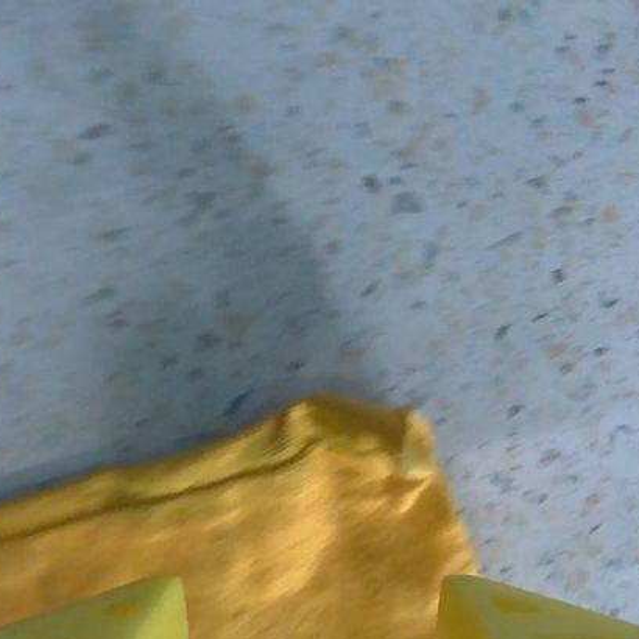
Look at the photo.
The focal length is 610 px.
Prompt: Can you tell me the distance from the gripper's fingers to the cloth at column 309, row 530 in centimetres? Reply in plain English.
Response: approx 2.3 cm

